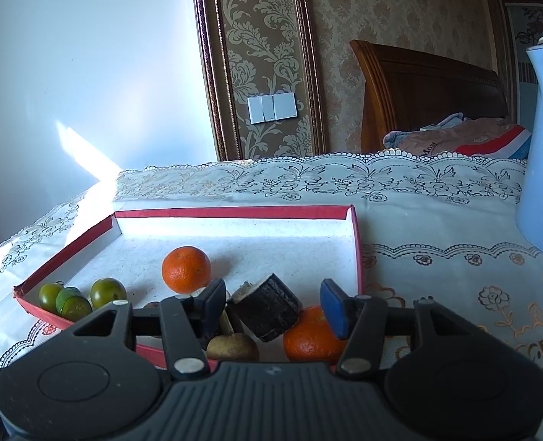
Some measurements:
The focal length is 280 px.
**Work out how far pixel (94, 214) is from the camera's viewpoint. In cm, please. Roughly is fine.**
The depth is 46 centimetres.

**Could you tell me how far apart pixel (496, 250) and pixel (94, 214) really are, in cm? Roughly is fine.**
It's about 61 centimetres.

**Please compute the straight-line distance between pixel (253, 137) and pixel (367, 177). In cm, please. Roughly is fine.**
It's about 55 centimetres.

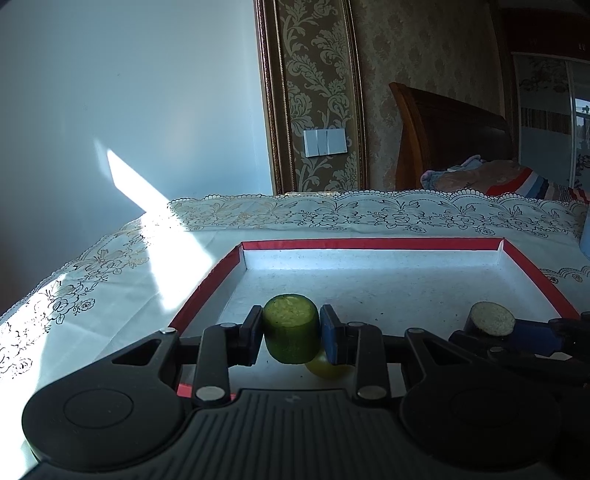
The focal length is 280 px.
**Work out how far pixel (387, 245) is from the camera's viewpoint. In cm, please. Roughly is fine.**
The depth is 28 centimetres.

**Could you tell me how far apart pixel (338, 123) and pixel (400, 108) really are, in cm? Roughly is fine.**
It's about 39 centimetres.

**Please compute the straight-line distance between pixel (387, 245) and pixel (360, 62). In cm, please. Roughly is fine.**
It's about 95 centimetres.

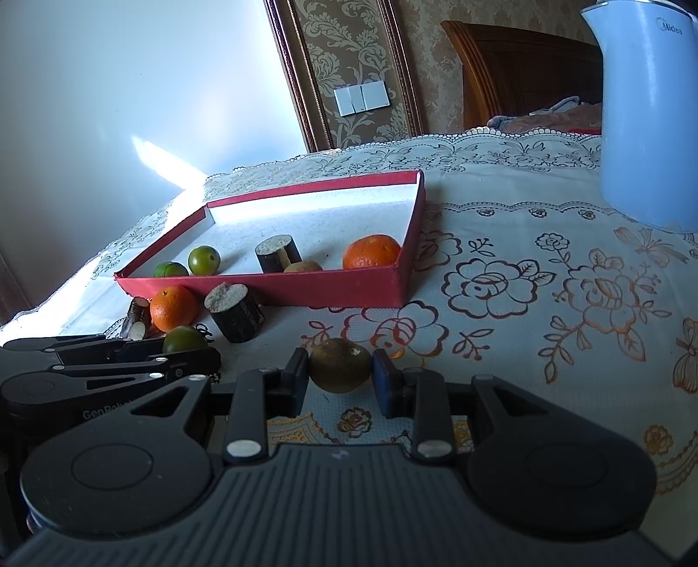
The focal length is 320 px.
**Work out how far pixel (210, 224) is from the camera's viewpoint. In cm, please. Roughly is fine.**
The depth is 45 centimetres.

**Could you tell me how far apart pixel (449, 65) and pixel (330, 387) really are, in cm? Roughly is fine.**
It's about 129 centimetres.

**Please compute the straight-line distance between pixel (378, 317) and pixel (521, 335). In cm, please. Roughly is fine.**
It's about 9 centimetres.

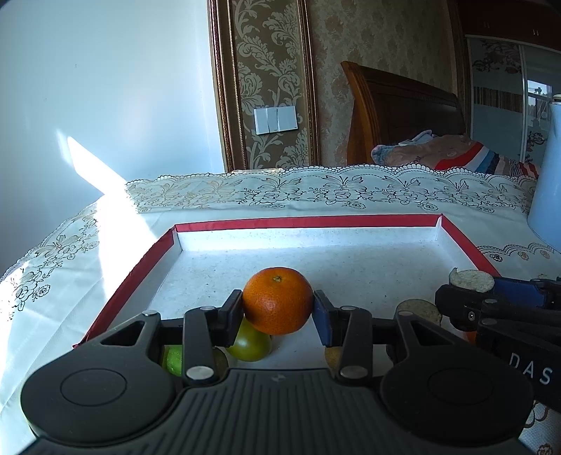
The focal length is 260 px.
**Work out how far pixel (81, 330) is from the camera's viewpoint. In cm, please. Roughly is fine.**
The depth is 18 centimetres.

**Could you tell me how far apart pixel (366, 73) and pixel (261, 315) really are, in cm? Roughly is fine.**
It's about 128 centimetres.

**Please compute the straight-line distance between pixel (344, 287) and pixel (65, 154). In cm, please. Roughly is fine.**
It's about 81 centimetres.

